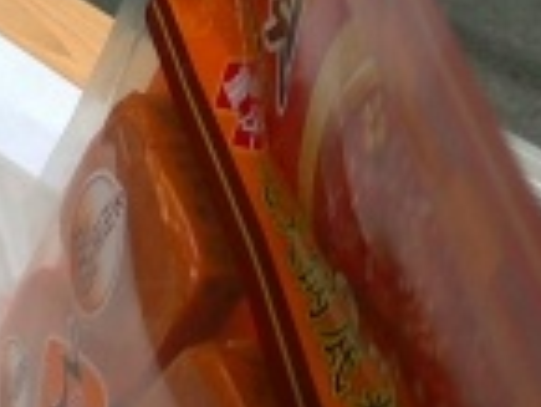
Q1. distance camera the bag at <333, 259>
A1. 5 inches

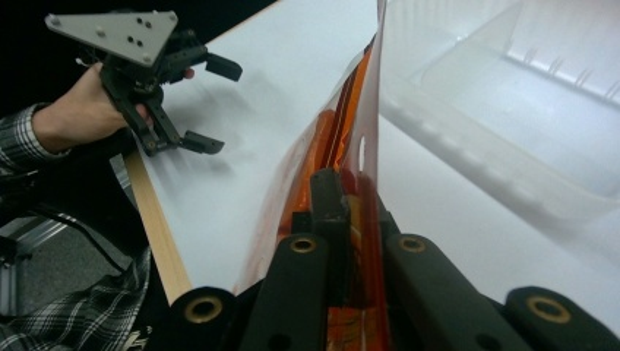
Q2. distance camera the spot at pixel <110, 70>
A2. 11 inches

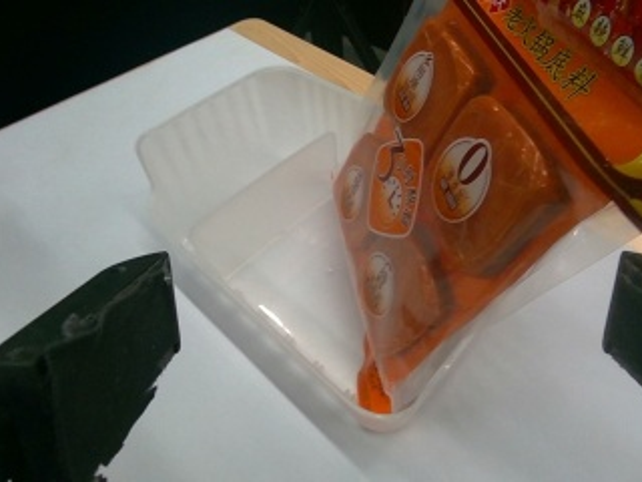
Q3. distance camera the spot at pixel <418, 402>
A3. 9 inches

